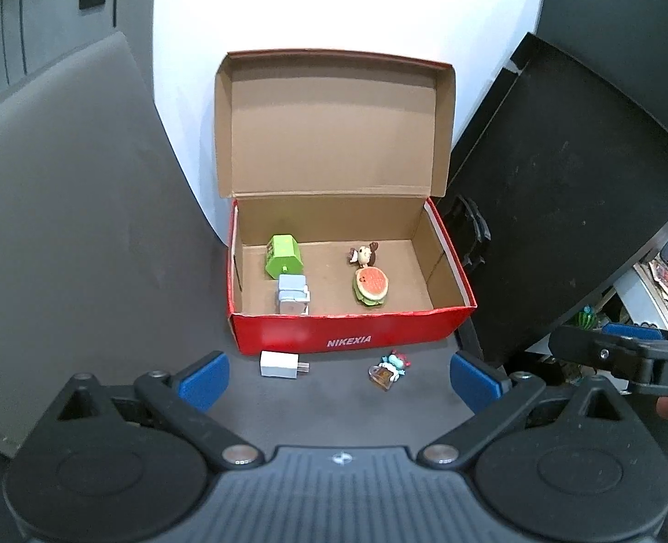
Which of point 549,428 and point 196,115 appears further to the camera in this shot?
point 196,115

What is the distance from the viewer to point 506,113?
0.48 meters

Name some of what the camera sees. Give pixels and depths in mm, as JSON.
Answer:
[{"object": "grey board", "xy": [69, 223], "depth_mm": 200}, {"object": "black clip", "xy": [471, 235], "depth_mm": 503}, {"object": "white plug adapter", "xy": [281, 364], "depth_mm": 423}, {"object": "green block", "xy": [284, 254], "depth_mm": 514}, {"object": "open red shoe box", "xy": [345, 332], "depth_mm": 430}, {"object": "burger toy", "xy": [370, 285], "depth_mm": 520}]

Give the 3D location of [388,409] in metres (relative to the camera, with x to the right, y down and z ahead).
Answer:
(0.071, 0.180, 0.430)

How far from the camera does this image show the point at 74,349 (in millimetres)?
190

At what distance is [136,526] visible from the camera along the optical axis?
3.6 centimetres

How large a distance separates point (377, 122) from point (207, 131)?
0.27m

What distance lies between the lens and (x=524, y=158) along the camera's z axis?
0.45 m

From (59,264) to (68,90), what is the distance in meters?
0.14

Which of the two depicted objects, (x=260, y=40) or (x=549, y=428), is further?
(x=260, y=40)

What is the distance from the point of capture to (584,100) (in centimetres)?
33.2

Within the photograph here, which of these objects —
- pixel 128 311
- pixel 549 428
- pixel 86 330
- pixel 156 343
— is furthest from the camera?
pixel 156 343

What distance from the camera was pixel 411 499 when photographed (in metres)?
0.05

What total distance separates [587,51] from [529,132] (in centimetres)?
16.8

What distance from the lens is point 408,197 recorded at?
0.54 m

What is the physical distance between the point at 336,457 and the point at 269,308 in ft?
1.51

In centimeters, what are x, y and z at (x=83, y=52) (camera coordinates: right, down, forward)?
(-22.3, -19.5, 20.1)

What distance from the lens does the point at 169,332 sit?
1.099ft
